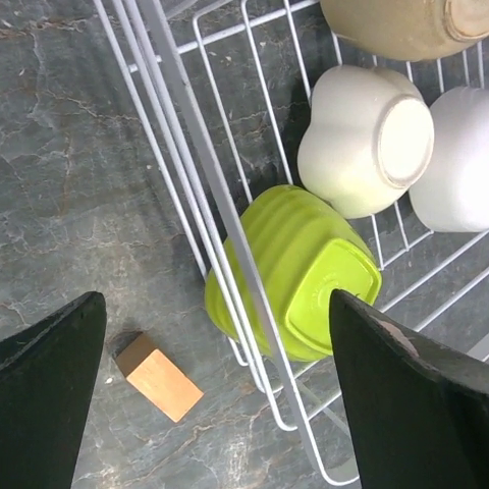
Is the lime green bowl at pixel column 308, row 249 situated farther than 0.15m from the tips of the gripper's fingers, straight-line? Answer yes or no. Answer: no
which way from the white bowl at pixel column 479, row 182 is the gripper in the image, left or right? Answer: left
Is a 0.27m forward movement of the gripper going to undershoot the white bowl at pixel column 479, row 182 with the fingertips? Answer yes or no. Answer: no
